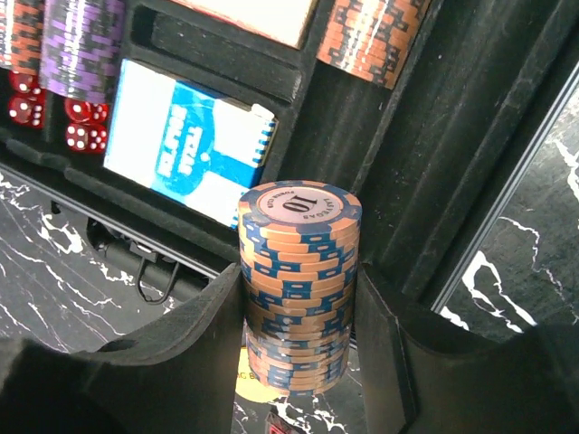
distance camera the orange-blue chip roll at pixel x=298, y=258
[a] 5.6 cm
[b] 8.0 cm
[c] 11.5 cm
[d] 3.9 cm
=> c
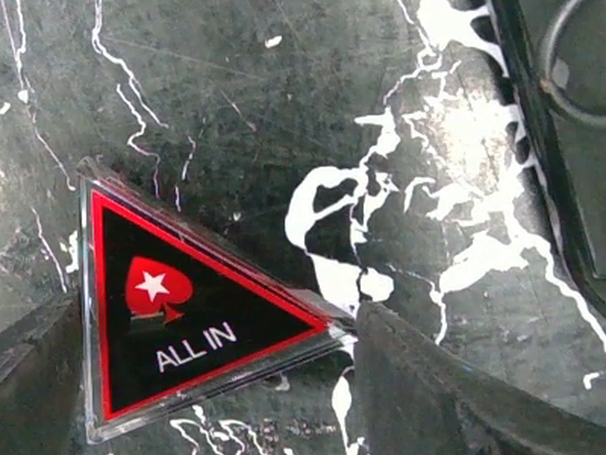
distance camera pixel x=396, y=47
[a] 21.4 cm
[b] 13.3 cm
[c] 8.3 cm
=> b
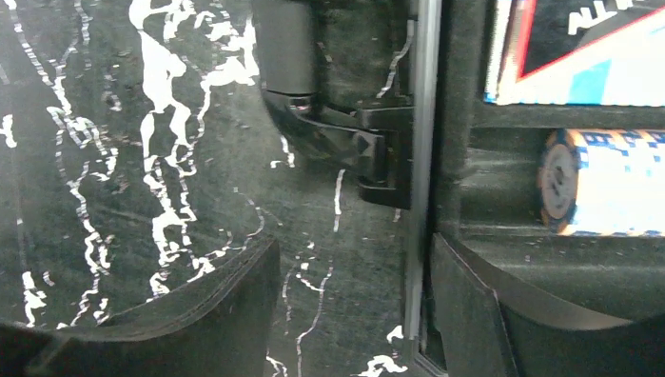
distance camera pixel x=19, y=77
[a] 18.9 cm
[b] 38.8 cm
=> a
